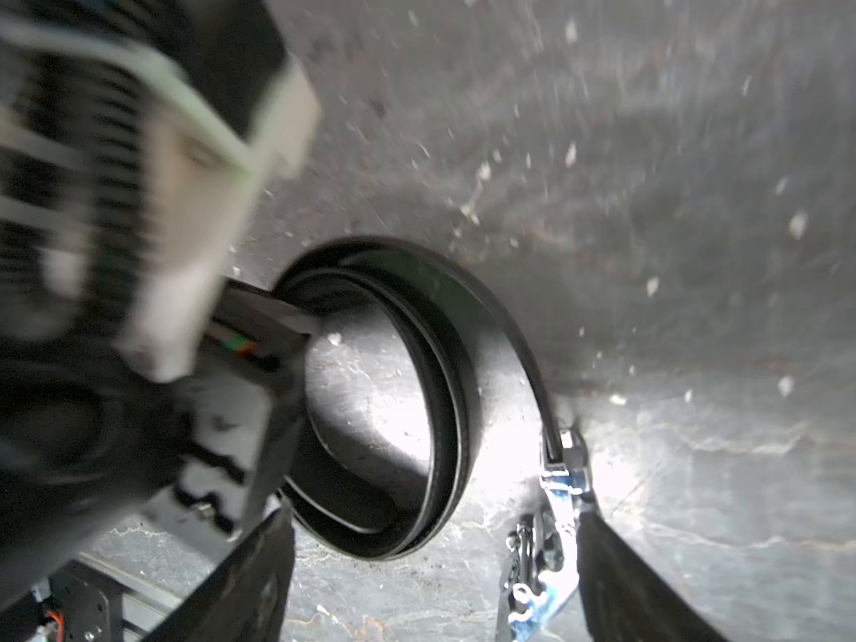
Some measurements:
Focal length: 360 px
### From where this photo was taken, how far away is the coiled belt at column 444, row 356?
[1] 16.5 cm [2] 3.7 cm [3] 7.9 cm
1

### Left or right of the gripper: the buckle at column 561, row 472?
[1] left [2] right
2

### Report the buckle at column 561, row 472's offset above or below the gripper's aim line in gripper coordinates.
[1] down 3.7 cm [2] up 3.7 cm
1

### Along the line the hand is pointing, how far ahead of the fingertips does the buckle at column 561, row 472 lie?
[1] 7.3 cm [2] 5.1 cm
2

